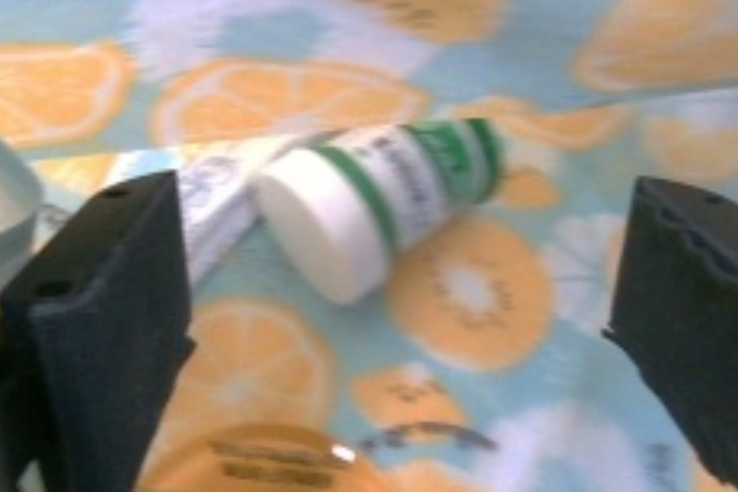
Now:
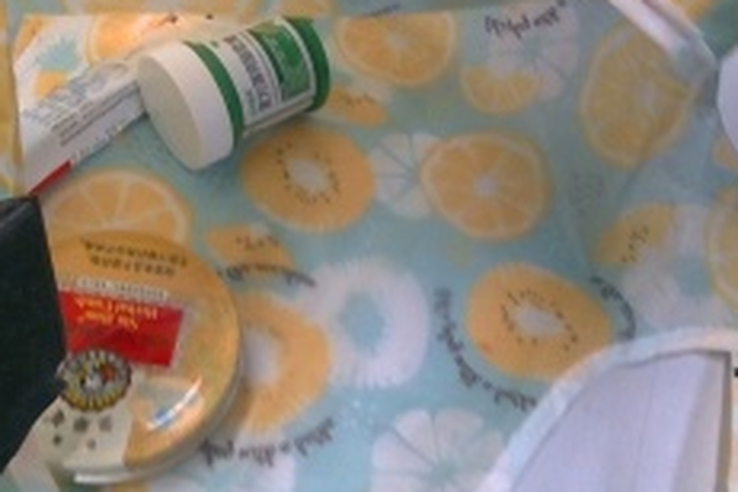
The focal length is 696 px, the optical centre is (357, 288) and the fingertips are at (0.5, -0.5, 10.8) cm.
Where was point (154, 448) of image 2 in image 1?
out of view
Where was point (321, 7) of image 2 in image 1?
[509, 111]
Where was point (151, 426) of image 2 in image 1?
out of view
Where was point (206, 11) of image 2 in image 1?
[348, 126]
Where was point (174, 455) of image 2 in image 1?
out of view
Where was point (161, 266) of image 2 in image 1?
[314, 474]
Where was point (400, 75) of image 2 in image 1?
[566, 132]
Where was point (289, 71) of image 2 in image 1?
[459, 179]
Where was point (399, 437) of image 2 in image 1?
out of view
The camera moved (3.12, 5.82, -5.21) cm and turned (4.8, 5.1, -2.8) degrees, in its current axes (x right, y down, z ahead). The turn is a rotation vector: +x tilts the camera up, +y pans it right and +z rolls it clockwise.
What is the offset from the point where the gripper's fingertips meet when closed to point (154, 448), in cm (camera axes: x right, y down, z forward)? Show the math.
Same point in image 1: out of view, so can't triangulate
Depth: about 17.2 cm
Right of the camera = (x - centre x) * depth / focal length = (154 - 357) * 17.2 / 696 = -5.0 cm
Down from the camera = (y - centre y) * depth / focal length = (448 - 288) * 17.2 / 696 = 4.0 cm
Offset = (right, down, depth) - fingertips = (-5.0, 4.0, 17.2) - (0.5, -0.5, 10.8) = (-5.5, 4.5, 6.4) cm
Between the fingers? no
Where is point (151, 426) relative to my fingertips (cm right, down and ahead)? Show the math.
Same point in image 1: out of view, so can't triangulate
Depth: about 17.5 cm
Right of the camera = (x - centre x) * depth / focal length = (151 - 357) * 17.5 / 696 = -5.2 cm
Down from the camera = (y - centre y) * depth / focal length = (426 - 288) * 17.5 / 696 = 3.5 cm
Offset = (right, down, depth) - fingertips = (-5.2, 3.5, 17.5) - (0.5, -0.5, 10.8) = (-5.7, 4.0, 6.7) cm
Between the fingers? no
